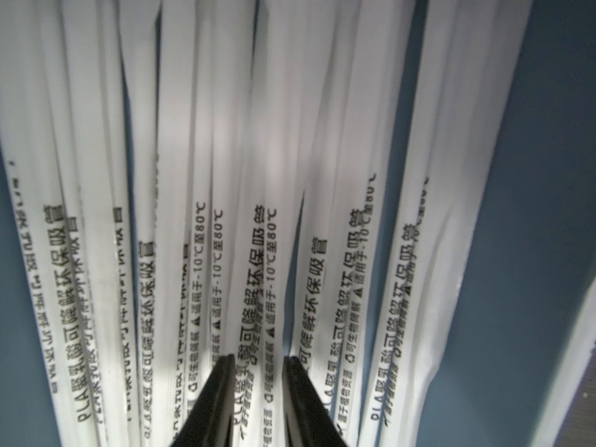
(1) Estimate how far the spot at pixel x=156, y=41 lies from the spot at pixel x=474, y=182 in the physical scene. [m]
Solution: 0.116 metres
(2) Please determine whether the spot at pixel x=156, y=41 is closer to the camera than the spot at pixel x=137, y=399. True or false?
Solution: true
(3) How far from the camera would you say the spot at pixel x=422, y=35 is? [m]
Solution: 0.084 metres
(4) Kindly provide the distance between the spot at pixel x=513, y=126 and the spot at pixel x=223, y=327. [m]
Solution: 0.118 metres
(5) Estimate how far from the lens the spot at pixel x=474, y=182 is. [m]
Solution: 0.097 metres
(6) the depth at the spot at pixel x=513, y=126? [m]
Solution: 0.089 metres
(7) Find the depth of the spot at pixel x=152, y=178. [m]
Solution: 0.082 metres
